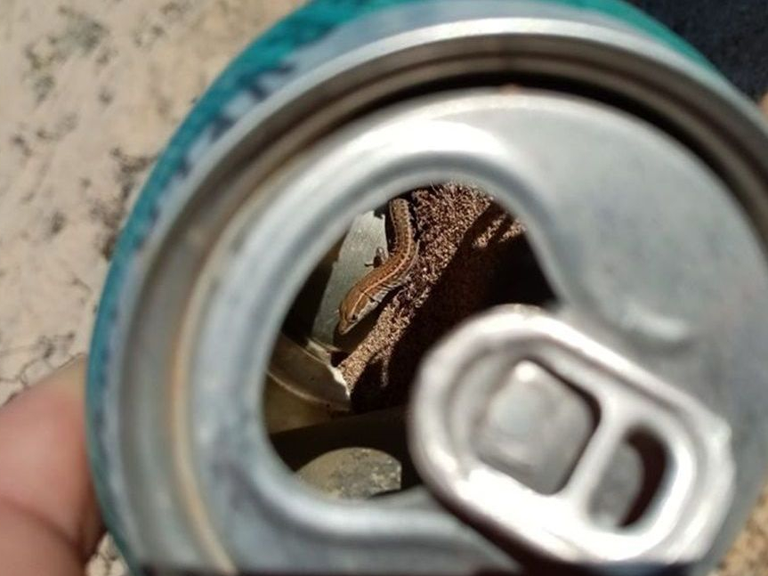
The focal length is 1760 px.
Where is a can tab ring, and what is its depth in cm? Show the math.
Position in the image: (569, 444)
Endpoints: (421, 374), (723, 518)
Size in the image = √((723 − 421)² + (518 − 374)²) = 335 px
Physical size ≈ 2.4 cm
Distance = focal length × physical size / size in the image = 1760 × 2.4 / 335 = 12.6 cm
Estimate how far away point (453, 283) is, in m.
0.181
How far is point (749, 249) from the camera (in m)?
0.127
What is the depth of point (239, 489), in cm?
12.6
